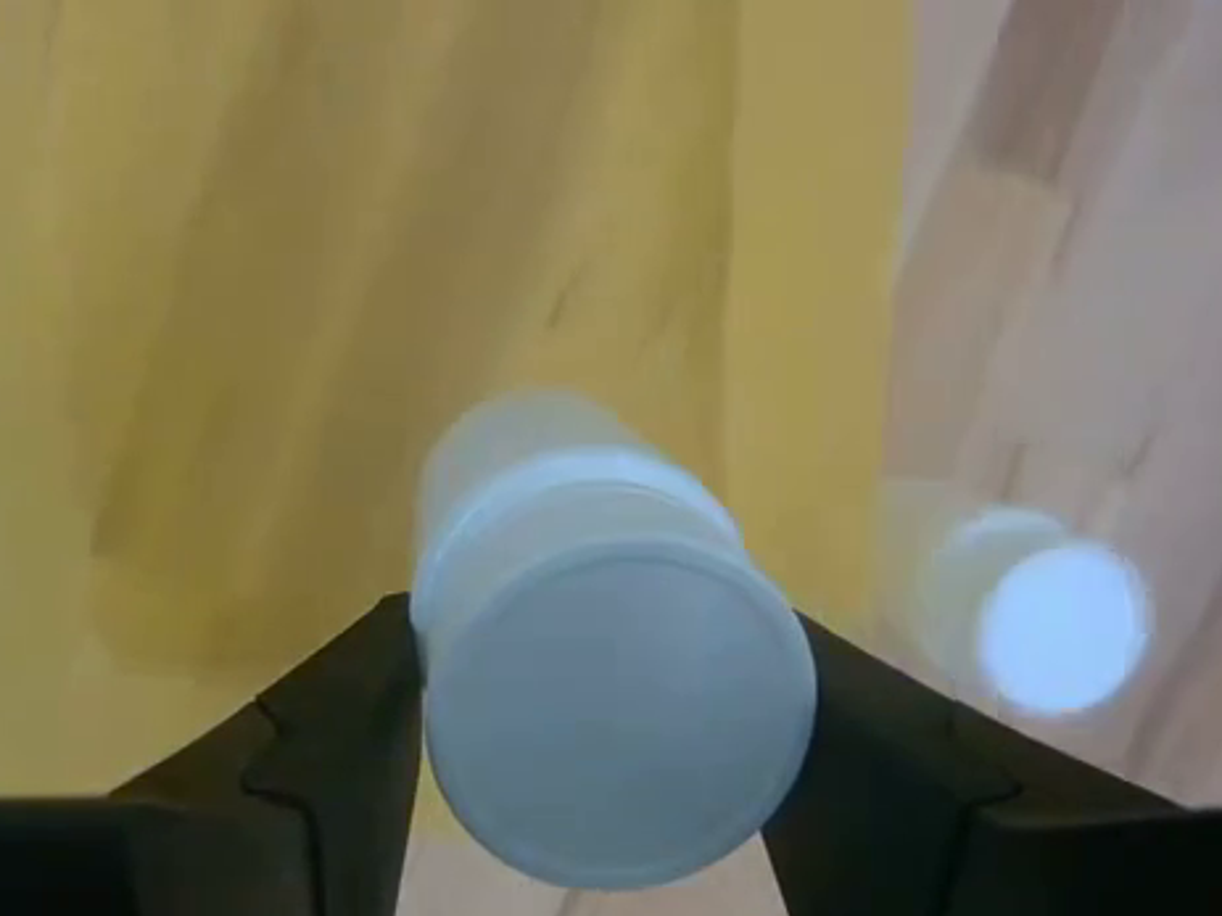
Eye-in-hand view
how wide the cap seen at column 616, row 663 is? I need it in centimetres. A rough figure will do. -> approx. 4 cm
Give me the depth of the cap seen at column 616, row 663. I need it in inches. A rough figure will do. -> approx. 3 in
